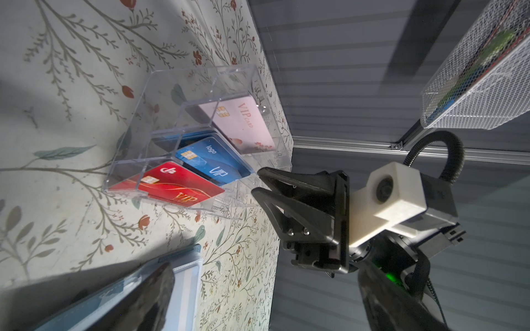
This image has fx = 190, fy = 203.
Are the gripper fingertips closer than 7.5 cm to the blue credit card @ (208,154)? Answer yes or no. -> No
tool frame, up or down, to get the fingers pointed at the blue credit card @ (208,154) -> Up
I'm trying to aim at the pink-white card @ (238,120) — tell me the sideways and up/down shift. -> Left by 2.0 cm, up by 5.0 cm
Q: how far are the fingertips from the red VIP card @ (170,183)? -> About 10.5 cm
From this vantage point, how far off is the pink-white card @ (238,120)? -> About 15.3 cm
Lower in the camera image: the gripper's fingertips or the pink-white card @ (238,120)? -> The gripper's fingertips
